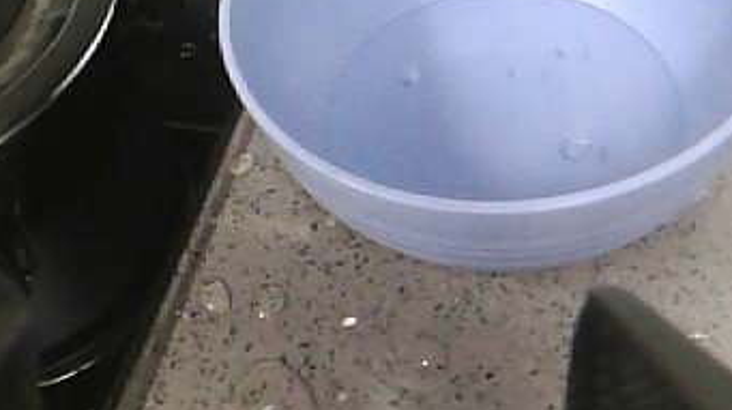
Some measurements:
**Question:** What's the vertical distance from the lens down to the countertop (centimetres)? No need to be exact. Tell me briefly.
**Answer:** It's 27 cm up.

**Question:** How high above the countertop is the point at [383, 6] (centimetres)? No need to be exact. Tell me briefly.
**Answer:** Its height is 3 cm.

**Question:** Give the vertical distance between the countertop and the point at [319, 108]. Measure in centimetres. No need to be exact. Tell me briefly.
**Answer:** Its height is 2 cm.

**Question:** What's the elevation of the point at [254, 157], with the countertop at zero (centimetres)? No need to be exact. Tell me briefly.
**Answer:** Its height is 0 cm.

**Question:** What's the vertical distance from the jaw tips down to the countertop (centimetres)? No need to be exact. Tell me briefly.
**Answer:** The tips are 16 cm up.

